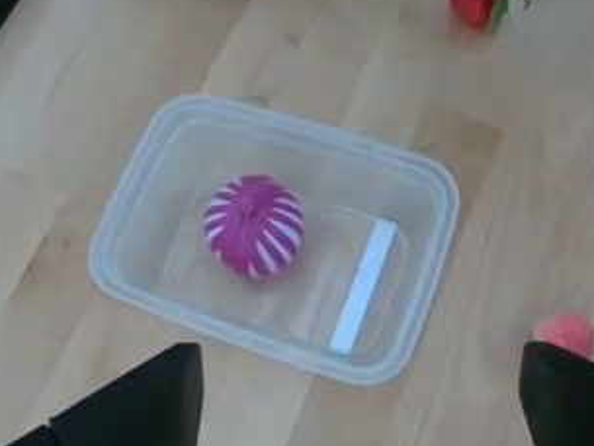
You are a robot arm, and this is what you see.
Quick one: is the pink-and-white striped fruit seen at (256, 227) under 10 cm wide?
yes
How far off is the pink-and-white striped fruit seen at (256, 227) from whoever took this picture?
approx. 0.331 m
